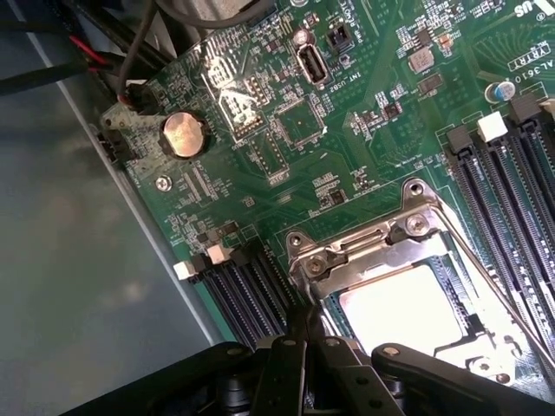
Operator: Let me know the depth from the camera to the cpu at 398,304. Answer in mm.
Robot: It's 146 millimetres away.
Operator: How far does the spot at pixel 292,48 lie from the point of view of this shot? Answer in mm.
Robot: 137 millimetres or so.
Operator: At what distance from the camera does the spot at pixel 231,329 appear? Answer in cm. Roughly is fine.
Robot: Its depth is about 18 centimetres.
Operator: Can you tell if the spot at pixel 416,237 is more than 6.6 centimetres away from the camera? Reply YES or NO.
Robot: YES
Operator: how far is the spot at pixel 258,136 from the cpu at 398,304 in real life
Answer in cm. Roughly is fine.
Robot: Estimated: 9 centimetres.
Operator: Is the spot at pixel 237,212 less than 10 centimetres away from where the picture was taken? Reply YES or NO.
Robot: NO
